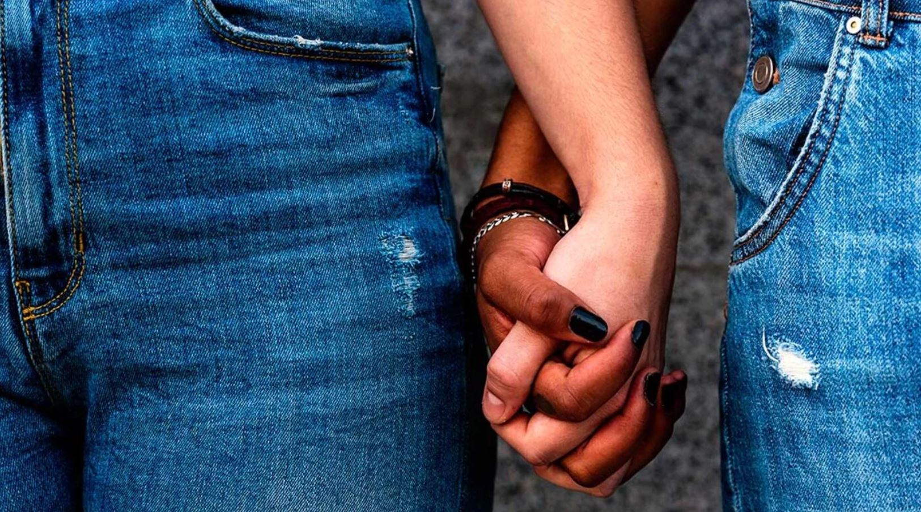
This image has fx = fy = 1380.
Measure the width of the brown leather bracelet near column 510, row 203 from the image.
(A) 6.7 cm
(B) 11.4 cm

(A) 6.7 cm

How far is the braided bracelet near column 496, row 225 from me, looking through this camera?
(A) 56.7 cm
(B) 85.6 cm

(B) 85.6 cm

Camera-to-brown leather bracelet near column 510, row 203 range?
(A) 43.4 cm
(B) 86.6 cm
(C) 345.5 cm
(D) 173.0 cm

(B) 86.6 cm

